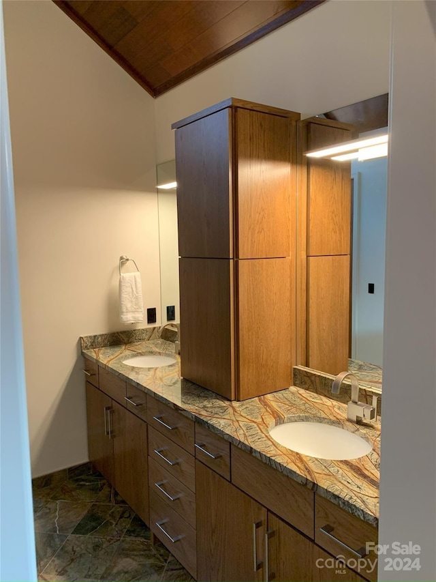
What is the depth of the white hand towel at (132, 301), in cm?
297.5
